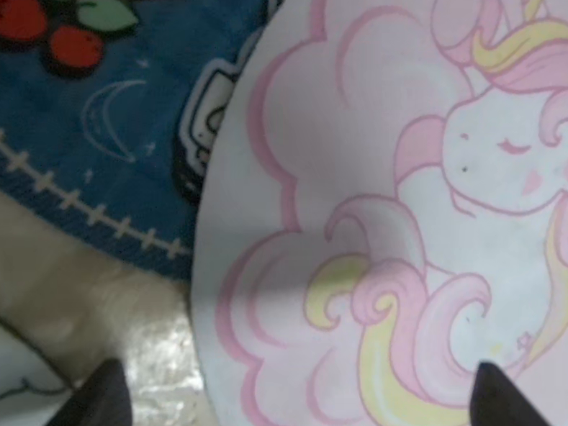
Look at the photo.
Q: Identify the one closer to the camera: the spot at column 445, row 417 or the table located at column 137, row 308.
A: table located at column 137, row 308
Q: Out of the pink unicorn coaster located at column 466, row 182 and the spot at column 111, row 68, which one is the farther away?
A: pink unicorn coaster located at column 466, row 182
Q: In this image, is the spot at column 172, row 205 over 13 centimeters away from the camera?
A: no
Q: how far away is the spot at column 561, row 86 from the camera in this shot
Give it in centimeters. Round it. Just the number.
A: 12
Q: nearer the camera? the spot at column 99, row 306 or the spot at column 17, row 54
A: spot at column 17, row 54
